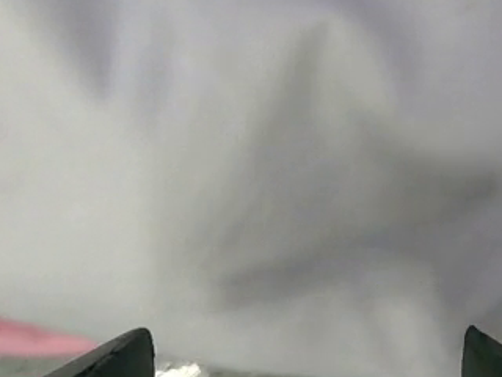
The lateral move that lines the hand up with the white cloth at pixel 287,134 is 0.005 m left.
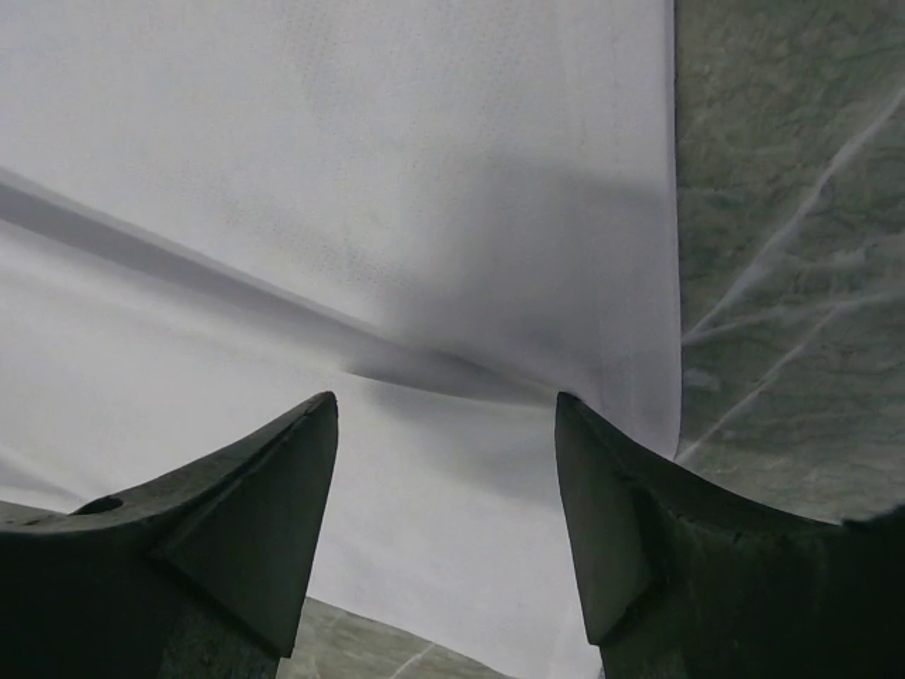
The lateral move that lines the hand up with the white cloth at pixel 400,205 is 0.010 m left.
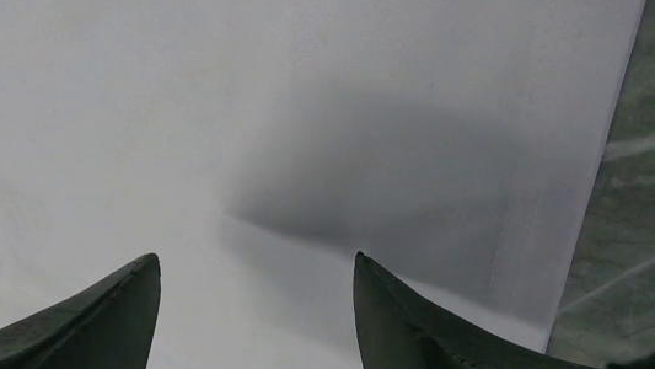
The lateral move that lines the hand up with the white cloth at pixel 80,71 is 0.060 m left.
